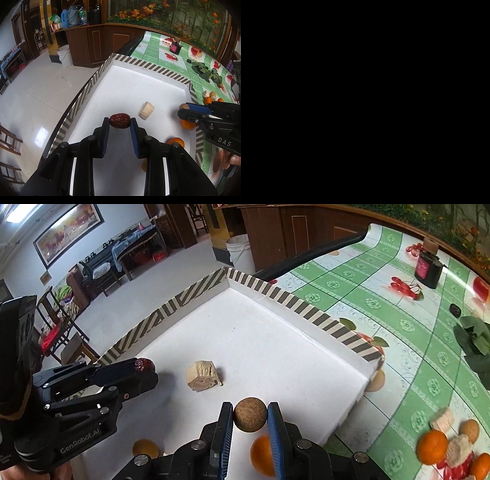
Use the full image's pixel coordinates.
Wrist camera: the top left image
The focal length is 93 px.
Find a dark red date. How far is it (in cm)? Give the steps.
Location: (120, 120)
Edges: (109, 120), (130, 120)
Span in pixels = 130 - 109 = 21 px
True span ~ 2.7 cm
Depth = focal length * true span / span in pixels = 93 * 2.7 / 21 = 12.0 cm
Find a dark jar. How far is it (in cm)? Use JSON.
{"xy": [174, 47], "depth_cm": 35.3}
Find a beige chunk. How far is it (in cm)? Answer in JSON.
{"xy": [146, 110], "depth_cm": 14.2}
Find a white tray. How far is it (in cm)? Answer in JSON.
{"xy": [129, 84], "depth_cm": 20.3}
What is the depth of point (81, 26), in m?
0.920
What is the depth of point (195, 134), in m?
0.127
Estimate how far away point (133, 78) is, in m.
0.215
